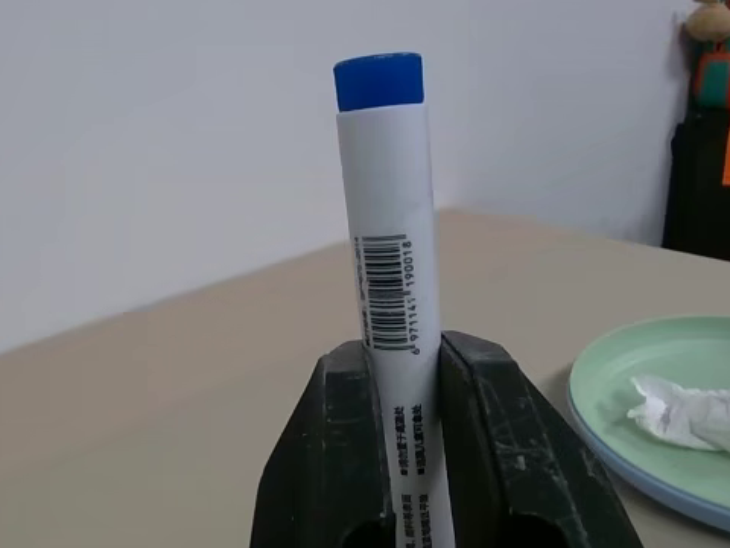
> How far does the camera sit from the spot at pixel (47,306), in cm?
53.1 cm
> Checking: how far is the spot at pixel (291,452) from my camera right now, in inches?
2.7 in
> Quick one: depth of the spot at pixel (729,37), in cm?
94.7 cm
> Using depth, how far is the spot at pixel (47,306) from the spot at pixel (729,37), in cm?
102.8 cm
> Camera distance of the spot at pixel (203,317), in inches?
20.3 in
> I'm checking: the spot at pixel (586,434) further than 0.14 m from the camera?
yes
